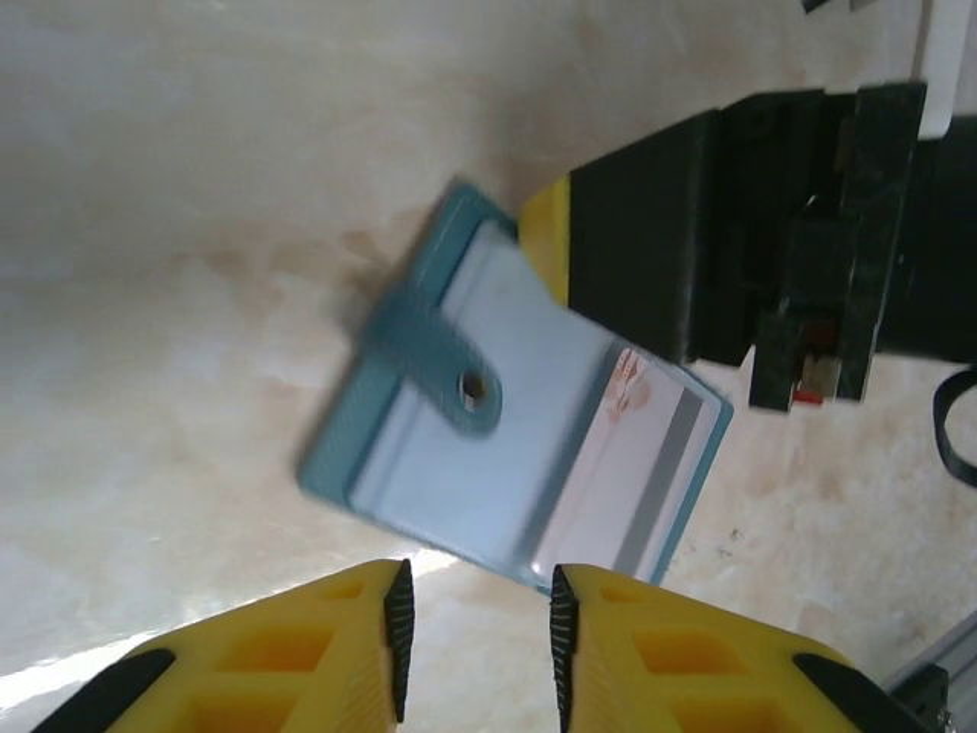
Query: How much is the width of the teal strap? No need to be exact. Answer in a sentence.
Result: Side to side, the width of the teal strap is about 2cm.
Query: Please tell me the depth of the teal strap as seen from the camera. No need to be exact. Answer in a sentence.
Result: The distance from the camera to the teal strap is 18cm.
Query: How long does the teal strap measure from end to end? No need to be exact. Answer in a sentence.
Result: Physically, the teal strap is about 5cm in length.
